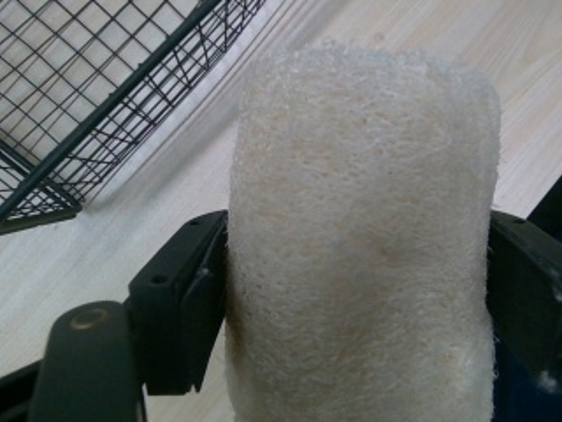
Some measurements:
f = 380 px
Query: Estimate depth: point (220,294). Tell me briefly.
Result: The camera is separated from point (220,294) by 8.6 centimeters.
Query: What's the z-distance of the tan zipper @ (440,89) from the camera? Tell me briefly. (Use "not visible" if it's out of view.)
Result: not visible
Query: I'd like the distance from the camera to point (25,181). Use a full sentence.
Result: As far as I can tell, point (25,181) is 12.4 centimeters from the camera.
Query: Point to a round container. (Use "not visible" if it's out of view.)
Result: not visible
